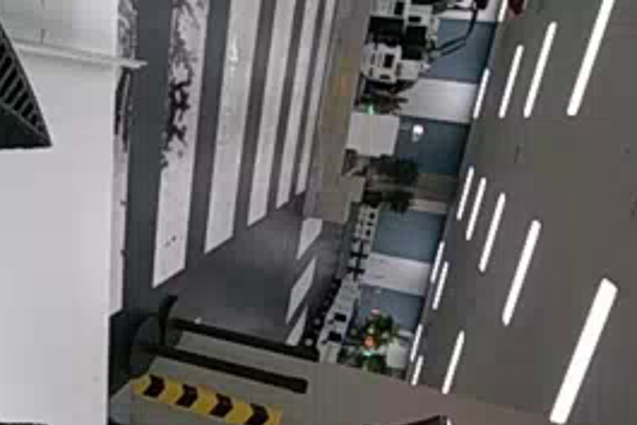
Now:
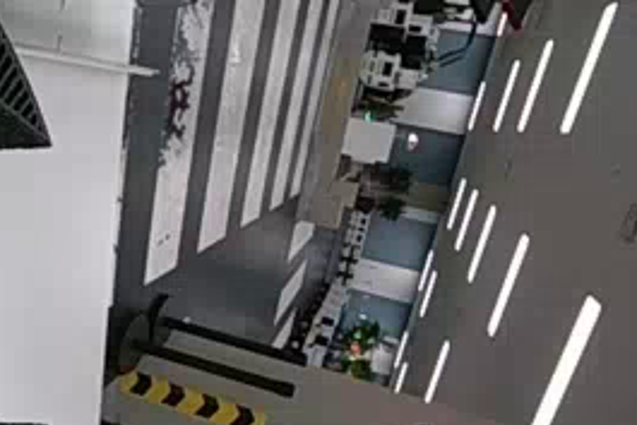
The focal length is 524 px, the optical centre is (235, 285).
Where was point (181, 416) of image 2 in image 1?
[195, 416]
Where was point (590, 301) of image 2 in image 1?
[605, 284]
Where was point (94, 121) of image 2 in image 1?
[85, 116]
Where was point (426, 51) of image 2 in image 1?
[427, 41]
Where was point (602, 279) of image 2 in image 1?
[616, 261]
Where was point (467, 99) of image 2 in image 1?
[471, 87]
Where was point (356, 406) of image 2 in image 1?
[372, 400]
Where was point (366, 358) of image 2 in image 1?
[381, 353]
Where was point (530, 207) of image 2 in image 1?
[540, 193]
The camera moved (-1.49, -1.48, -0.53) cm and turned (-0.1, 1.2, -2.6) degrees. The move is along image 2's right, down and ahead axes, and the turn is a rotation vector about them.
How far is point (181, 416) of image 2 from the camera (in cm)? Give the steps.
Match in image 1: (195, 416)
Lens distortion: small
Corrected for the turn = (195, 416) rotated by (0.1, -1.2, 2.6) degrees = (178, 413)
Shift in x = 178 - 181 = -3 px, too small to triangulate
Depth ≈ 274.3 cm
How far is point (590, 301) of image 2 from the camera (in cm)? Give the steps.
Match in image 1: (605, 284)
Lens distortion: small
Corrected for the turn = (605, 284) rotated by (0.1, -1.2, 2.6) degrees = (588, 299)
Shift in x = 588 - 590 = -2 px, too small to triangulate
Depth ≈ 377.2 cm
